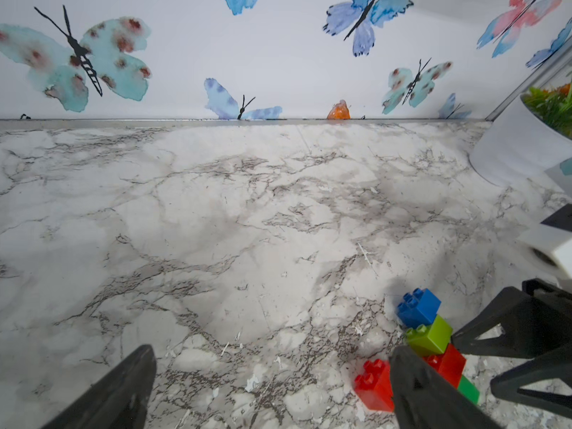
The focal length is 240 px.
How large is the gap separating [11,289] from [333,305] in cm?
29.5

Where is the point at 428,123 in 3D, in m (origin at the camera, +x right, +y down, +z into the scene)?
(0.317, -0.191, 0.567)

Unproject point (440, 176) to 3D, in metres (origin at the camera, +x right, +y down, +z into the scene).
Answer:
(0.280, -0.065, 0.462)

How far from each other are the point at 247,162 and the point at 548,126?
46.9 cm

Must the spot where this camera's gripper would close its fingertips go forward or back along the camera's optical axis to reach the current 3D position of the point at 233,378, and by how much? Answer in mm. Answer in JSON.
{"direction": "forward", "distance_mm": 108}

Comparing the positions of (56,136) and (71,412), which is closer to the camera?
(71,412)

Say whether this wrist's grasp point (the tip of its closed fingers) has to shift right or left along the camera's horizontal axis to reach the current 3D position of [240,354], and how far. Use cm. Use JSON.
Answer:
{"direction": "left", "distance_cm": 3.6}

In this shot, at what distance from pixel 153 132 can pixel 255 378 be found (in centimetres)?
30.8

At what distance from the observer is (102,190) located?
255 mm

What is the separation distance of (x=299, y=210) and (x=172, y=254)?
162 millimetres

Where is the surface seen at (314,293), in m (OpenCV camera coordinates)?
(0.030, 0.082, 0.267)

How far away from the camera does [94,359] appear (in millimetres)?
179

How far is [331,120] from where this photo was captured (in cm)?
46.2

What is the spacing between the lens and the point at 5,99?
0.837 feet

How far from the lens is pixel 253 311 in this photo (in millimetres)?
237

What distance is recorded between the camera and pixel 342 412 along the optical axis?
21.5cm

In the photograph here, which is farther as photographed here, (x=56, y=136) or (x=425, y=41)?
(x=425, y=41)

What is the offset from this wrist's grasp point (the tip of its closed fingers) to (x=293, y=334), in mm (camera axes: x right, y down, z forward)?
(13, 59, 143)

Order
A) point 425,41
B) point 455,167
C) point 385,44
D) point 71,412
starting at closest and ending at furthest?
point 71,412, point 385,44, point 425,41, point 455,167

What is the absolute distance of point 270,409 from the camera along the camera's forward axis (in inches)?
7.86

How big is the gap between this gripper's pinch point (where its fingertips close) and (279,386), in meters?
0.147

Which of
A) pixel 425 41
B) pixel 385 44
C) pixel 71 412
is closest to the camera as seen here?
pixel 71 412

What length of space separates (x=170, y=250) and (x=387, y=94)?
478 millimetres

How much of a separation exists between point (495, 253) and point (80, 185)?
573 mm

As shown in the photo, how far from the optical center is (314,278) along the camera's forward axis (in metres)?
0.276

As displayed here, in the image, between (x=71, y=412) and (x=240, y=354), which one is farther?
(x=240, y=354)

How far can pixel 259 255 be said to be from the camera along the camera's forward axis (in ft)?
0.886
